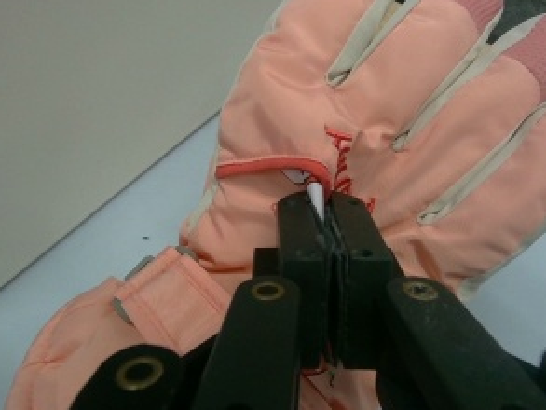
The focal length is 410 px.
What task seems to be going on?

A black gripper seems to be gripping or handling something on a pink padded glove.

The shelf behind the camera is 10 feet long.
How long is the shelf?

The shelf is 10 feet long.

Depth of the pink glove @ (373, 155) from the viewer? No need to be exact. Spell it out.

twelve centimetres

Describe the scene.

A black gripper reaches over a padded pink glove with red stitching and pale strips between the fingers. A small white item shows between the gripper's jaws. The glove lies on a pale bluish surface, with a plain grey panel at the upper left.

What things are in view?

A pink glove, a black gripper, a pale surface and a grey panel.

